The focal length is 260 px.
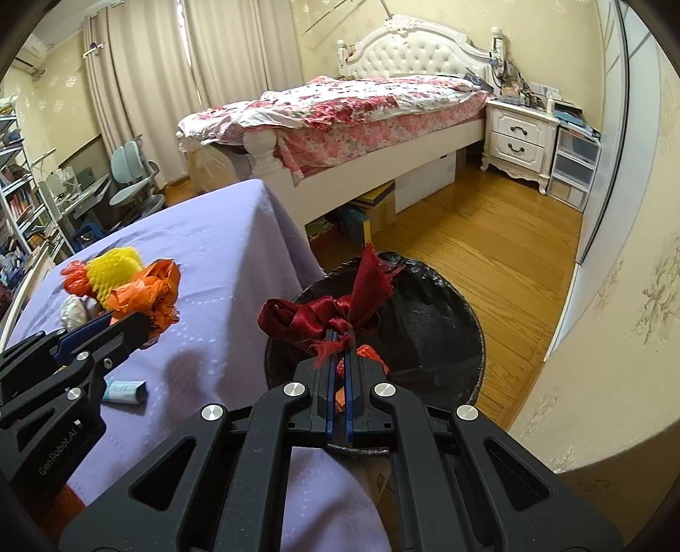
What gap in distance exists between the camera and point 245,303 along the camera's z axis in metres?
0.222

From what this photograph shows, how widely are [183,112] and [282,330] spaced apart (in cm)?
301.7

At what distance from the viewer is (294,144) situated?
686mm

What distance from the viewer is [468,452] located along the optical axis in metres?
0.049

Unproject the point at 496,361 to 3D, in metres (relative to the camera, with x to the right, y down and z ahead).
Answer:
(0.480, 0.271, 0.676)

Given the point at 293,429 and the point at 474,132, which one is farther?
the point at 474,132

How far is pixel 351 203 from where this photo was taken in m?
1.059

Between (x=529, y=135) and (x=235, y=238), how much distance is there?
1812 mm

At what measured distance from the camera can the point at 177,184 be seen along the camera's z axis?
92.83 inches

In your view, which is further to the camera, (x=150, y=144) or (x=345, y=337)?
(x=150, y=144)

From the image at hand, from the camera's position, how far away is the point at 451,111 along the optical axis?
3.612 feet

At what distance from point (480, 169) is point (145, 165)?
2.901m

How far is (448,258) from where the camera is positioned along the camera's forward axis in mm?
1026

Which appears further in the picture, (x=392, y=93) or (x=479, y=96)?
(x=479, y=96)

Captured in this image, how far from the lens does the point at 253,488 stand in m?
0.040

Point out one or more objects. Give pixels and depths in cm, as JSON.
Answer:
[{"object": "round black-bagged trash bin", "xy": [429, 305], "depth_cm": 35.3}, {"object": "purple-clothed table", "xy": [221, 237], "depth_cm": 26.5}]

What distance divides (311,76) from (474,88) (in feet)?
7.714

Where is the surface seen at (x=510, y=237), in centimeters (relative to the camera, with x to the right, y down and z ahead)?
(82.1, -17.9, 107.4)
